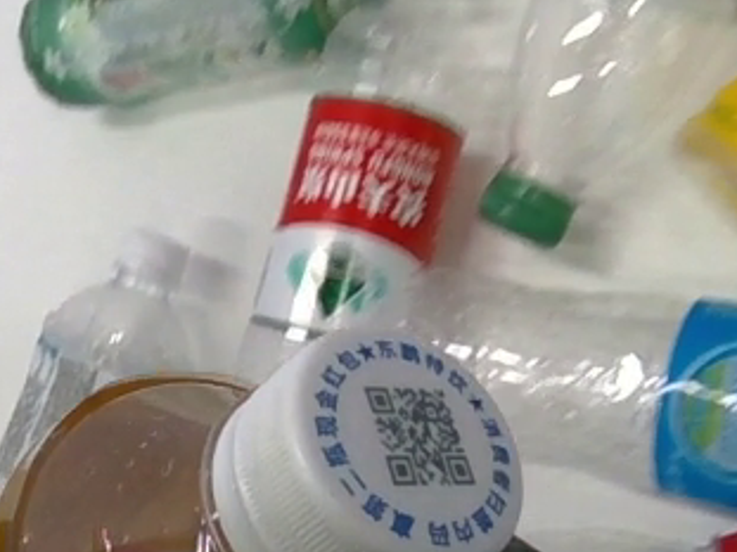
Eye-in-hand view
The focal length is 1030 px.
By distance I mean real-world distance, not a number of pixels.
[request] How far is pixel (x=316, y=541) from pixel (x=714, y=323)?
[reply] ~9.8 inches
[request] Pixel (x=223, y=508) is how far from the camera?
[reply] ~4.0 inches
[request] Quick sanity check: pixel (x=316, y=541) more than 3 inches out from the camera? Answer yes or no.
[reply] Yes
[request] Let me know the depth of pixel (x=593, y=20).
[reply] ~14.6 inches
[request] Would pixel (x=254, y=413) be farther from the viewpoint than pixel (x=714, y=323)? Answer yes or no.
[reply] No
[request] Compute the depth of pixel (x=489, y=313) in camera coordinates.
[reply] ~14.5 inches
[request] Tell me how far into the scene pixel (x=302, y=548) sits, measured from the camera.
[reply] ~3.8 inches
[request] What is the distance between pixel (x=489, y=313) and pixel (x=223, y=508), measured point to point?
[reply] ~10.7 inches
